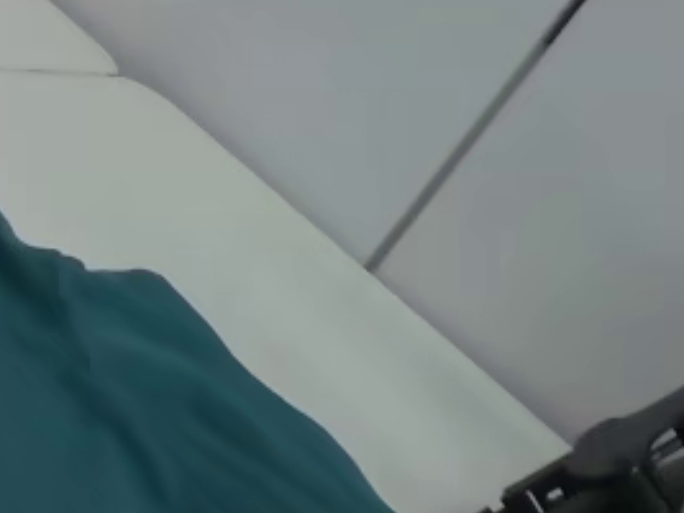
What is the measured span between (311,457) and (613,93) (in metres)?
0.33

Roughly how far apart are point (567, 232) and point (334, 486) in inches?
12.32

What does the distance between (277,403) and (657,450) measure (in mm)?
140

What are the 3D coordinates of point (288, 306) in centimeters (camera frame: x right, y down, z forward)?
(-2.5, 2.4, 73.6)

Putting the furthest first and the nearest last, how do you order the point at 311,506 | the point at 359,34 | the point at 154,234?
the point at 359,34 → the point at 154,234 → the point at 311,506

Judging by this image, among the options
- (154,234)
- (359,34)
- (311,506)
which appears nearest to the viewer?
(311,506)

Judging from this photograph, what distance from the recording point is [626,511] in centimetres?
56.7

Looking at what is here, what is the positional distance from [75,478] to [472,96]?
42.4cm

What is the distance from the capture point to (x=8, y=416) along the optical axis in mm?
482

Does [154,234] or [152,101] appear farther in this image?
[152,101]

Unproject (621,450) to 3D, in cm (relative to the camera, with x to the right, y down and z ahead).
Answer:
(9.8, 6.8, 56.3)

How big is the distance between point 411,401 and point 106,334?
21.8cm

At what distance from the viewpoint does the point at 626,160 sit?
2.690 feet

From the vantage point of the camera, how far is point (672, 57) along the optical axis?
0.81m

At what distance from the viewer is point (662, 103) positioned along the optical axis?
2.658 ft

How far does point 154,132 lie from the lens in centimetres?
82.8

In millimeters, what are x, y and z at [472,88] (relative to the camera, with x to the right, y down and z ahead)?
(70, -90, 842)

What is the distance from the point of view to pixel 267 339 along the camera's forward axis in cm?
68.4

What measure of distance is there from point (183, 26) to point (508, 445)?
0.31 meters

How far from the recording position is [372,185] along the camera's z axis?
86.8 centimetres

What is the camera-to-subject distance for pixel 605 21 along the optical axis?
81.4 cm

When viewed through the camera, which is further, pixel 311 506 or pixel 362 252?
pixel 362 252
